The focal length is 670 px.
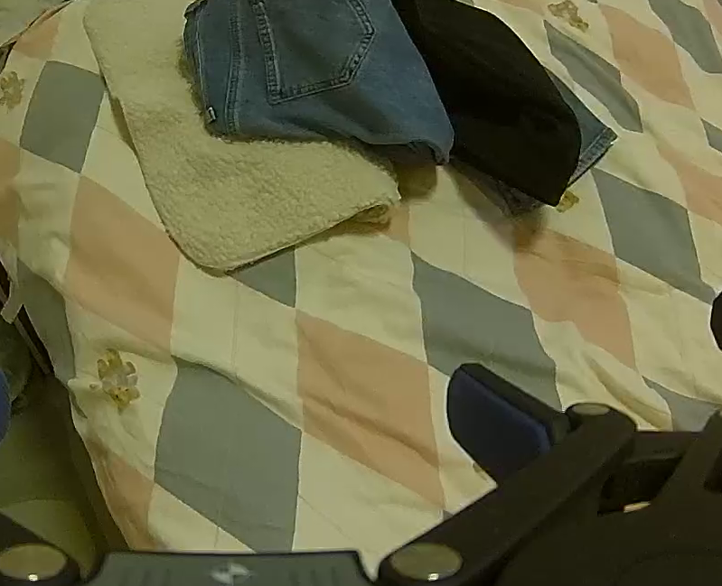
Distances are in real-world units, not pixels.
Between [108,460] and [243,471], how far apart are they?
0.123m

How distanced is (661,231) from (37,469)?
1024 mm

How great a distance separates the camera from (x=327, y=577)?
6.3 centimetres

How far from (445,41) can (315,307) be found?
0.295 m

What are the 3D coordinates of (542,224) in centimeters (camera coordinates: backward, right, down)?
(-72.2, 20.1, -7.0)

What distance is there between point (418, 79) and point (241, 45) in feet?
0.619

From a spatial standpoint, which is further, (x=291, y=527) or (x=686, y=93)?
(x=686, y=93)

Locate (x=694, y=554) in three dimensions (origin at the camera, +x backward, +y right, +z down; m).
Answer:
(-0.064, 0.037, 0.029)

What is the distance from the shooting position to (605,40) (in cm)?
90.8

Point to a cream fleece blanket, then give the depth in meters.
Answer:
[243, 181], 0.657 meters

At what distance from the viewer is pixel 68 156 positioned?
0.683m

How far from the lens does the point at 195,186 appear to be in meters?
0.660

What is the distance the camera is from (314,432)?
1.849ft

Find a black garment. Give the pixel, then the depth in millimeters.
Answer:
(492, 90), 648 millimeters

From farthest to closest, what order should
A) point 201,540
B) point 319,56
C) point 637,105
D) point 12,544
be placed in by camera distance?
point 637,105
point 319,56
point 201,540
point 12,544

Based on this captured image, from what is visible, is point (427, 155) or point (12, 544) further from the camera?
point (427, 155)

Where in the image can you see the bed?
(558, 281)

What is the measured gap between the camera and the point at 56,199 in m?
0.661

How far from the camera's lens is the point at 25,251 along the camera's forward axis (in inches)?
26.64

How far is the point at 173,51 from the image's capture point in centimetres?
71.4
